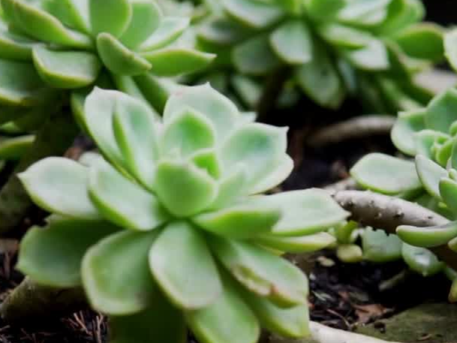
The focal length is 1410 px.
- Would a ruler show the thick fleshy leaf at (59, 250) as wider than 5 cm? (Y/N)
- N
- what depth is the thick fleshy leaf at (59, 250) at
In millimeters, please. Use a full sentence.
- From the lens, the thick fleshy leaf at (59, 250) is about 533 mm away.
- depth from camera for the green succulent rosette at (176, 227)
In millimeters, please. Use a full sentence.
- In this image, the depth of the green succulent rosette at (176, 227) is roughly 528 mm.
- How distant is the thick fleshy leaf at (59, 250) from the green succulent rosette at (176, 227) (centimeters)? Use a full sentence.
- The distance of the green succulent rosette at (176, 227) from the thick fleshy leaf at (59, 250) is about 4.6 cm.
